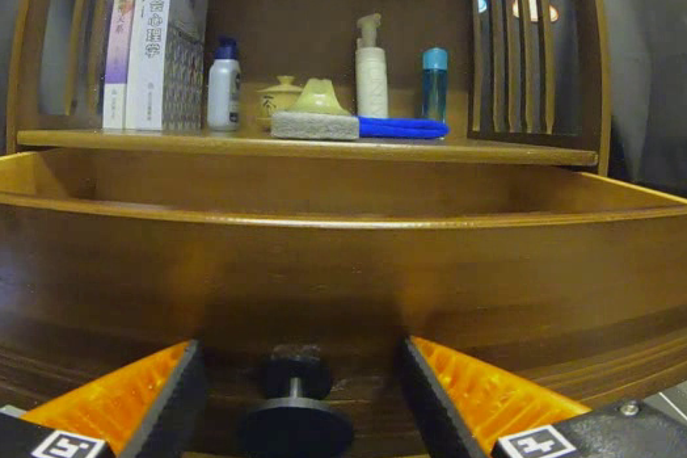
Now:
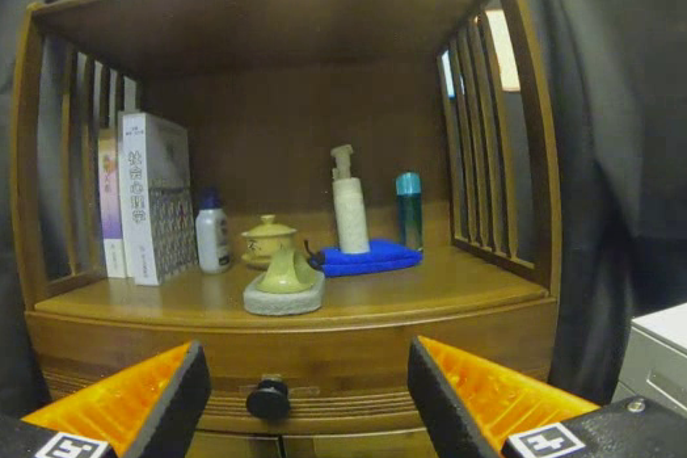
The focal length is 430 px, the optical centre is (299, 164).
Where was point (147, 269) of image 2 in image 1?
[151, 110]
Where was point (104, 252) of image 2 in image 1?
[103, 99]
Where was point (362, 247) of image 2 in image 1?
[383, 115]
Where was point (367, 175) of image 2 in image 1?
[392, 51]
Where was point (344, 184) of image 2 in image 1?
[368, 52]
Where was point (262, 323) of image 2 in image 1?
[291, 139]
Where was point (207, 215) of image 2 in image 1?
[223, 65]
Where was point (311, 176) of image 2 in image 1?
[330, 56]
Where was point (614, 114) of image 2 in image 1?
[626, 60]
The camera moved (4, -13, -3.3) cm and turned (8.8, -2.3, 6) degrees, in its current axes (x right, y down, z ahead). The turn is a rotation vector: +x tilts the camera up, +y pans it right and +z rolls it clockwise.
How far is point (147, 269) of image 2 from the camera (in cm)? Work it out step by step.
Same point in image 1: (151, 110)
Lens distortion: too large to triangulate
Depth by eye ≈ 50.0 cm
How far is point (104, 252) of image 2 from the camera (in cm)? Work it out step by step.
Same point in image 1: (103, 99)
Lens distortion: too large to triangulate
Depth by eye ≈ 54.5 cm
